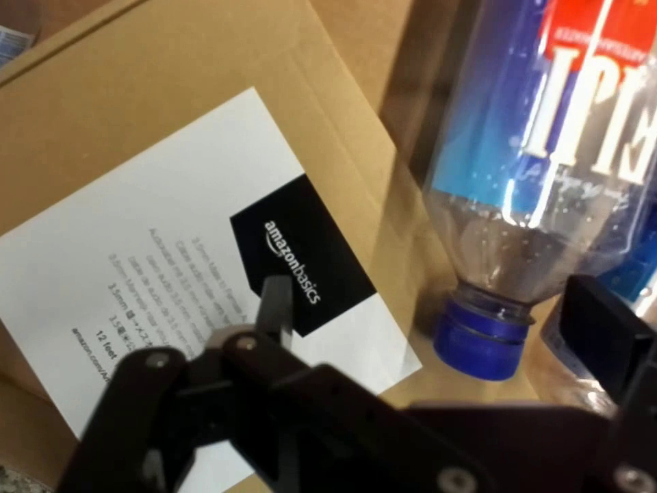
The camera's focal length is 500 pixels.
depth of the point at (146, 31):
19.7cm
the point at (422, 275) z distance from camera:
20.9cm
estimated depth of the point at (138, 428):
8.8cm
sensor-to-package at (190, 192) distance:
20.2cm
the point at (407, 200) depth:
20.9cm
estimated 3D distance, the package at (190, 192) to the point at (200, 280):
3.6cm
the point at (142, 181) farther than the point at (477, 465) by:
12.9cm
